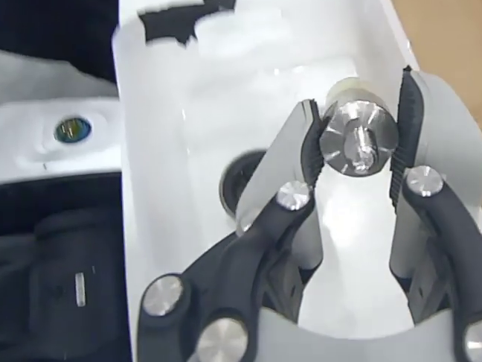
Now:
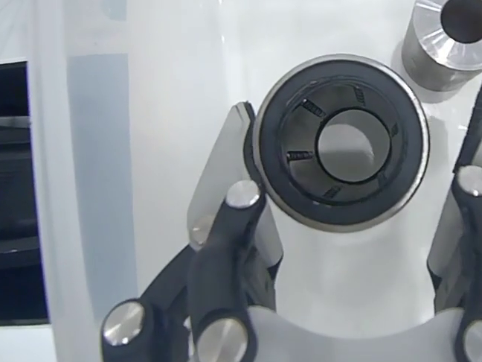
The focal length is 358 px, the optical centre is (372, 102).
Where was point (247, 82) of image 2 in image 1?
[202, 174]
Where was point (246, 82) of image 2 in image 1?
[202, 174]
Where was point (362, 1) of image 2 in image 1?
[268, 118]
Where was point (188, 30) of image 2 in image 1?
[165, 143]
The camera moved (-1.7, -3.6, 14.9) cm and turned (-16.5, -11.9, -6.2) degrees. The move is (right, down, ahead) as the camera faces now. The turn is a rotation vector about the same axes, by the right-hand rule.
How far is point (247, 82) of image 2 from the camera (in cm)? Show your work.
In image 1: (202, 174)
Lens distortion: small
With the camera's turn undone = (202, 174) rotated by (16.5, 11.9, 6.2) degrees = (287, 55)
Parallax in x = 287 - 247 = 40 px
Pixels from centre = 287 - 372 = -85 px
Depth = (focal length * move right - pixels from centre * move ahead) / parallax = (358 * (-1.7) - (-85) * 14.9) / 40 = (-608.6 - (-1266.5)) / 40 = 657.9 / 40 = 16.4 cm
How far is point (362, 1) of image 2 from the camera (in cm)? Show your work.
In image 1: (268, 118)
Lens distortion: small
With the camera's turn undone = (268, 118) rotated by (16.5, 11.9, 6.2) degrees = (348, 7)
Parallax in x = 348 - 362 = -14 px
Pixels from centre = 348 - 372 = -24 px
Depth = (focal length * move right - pixels from centre * move ahead) / parallax = (358 * (-1.7) - (-24) * 14.9) / (-14) = (-608.6 - (-357.6)) / (-14) = -251 / (-14) = 17.9 cm
